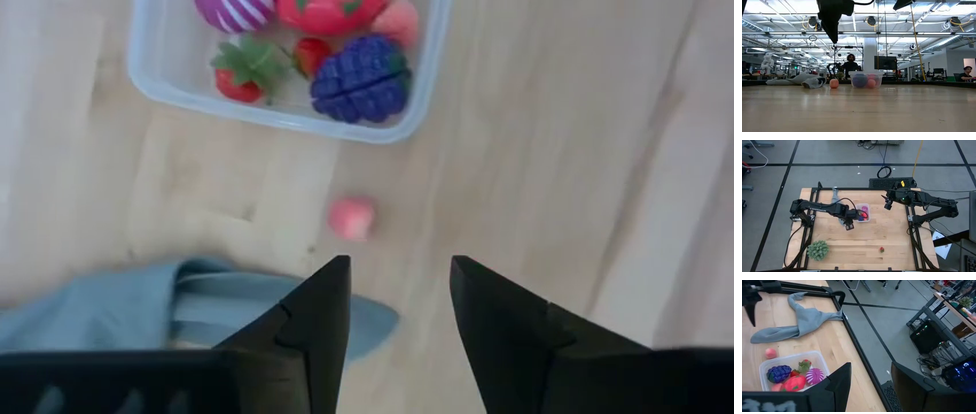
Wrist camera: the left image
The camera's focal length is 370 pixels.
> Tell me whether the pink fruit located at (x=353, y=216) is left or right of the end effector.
I'm going with left.
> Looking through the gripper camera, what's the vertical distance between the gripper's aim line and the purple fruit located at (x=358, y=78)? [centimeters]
Just 5.4 cm up.
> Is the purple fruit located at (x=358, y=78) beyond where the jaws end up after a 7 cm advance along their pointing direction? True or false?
true
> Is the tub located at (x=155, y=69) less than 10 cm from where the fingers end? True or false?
false
